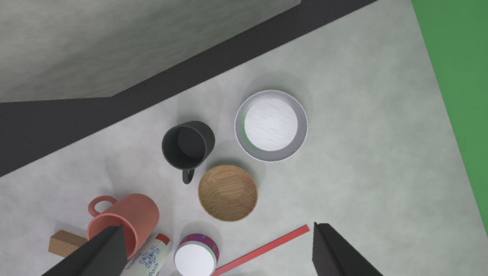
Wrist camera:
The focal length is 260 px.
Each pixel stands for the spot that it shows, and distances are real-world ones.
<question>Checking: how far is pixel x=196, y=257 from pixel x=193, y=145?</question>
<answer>21.3 centimetres</answer>
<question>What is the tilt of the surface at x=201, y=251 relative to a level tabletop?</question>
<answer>0°</answer>
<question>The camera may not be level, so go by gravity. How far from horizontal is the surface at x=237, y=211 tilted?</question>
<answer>50°</answer>
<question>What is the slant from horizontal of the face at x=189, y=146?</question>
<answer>0°</answer>
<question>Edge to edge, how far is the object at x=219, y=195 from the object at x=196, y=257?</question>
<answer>6.1 centimetres</answer>
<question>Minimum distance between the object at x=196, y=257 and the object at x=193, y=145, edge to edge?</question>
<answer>11.8 centimetres</answer>
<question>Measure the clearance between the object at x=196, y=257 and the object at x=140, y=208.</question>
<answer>5.8 centimetres</answer>
